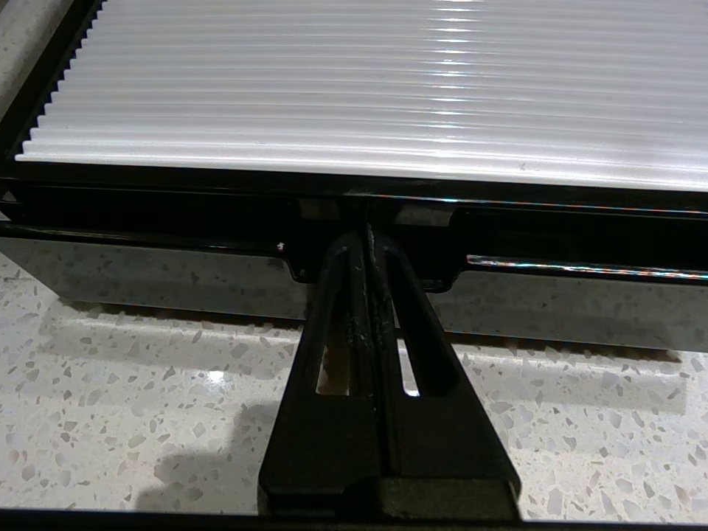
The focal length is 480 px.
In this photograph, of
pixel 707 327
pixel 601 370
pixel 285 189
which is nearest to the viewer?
pixel 285 189

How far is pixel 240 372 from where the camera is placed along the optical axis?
0.528ft

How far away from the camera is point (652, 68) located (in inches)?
5.45

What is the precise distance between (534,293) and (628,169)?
1.45 inches

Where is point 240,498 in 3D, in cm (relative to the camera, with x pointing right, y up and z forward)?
(-3.4, -7.0, 14.1)

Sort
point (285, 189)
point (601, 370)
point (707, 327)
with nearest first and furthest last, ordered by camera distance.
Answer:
point (285, 189) < point (707, 327) < point (601, 370)

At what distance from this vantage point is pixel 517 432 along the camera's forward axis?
0.501ft

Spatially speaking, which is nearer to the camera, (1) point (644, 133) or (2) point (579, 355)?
(1) point (644, 133)

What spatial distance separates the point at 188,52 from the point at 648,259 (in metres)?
0.140

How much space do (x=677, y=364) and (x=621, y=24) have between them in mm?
110

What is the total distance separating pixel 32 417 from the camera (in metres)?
0.152

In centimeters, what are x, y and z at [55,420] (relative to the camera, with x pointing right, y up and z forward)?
(-9.9, -5.2, 15.2)

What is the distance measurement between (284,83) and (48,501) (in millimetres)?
144

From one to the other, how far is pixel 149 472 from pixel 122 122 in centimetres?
10.5

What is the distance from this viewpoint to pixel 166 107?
13.1 centimetres

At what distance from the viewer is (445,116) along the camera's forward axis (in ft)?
0.418

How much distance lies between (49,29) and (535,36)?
19.5 centimetres

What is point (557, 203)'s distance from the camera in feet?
0.371

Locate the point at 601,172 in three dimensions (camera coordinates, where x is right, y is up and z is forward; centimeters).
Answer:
(5.9, 2.2, 11.9)

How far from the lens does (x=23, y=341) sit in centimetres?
16.6

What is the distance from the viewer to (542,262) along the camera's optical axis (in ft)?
0.394

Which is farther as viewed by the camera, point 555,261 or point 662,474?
point 662,474

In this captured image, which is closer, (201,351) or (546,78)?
(546,78)
